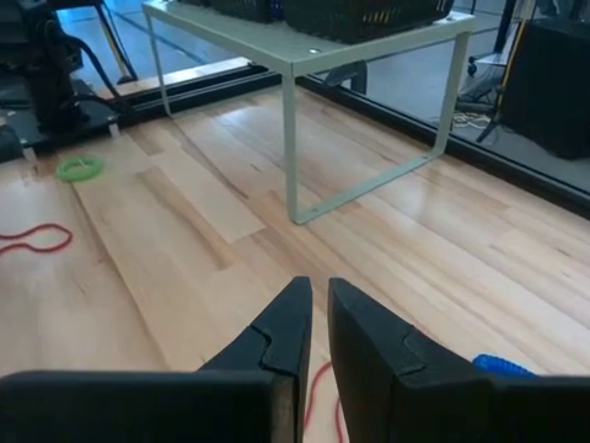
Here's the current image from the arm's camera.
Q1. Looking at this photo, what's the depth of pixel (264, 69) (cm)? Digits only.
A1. 70

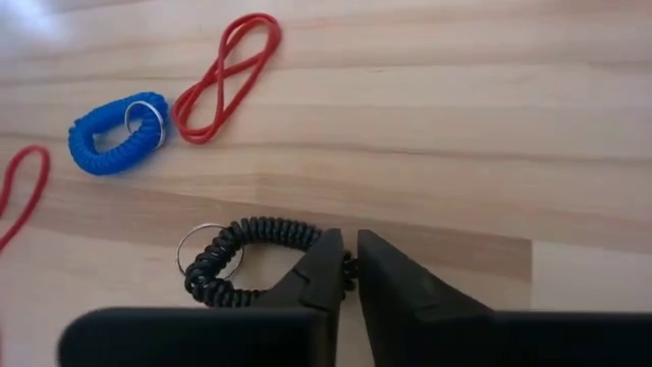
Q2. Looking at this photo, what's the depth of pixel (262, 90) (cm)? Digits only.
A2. 15

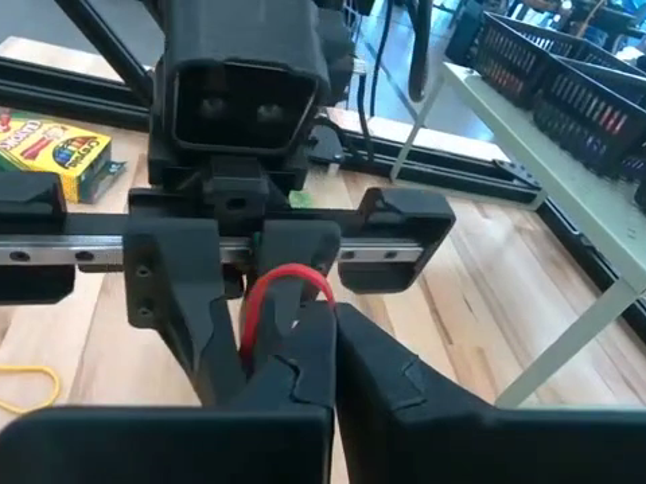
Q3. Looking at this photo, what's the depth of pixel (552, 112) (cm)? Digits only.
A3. 38

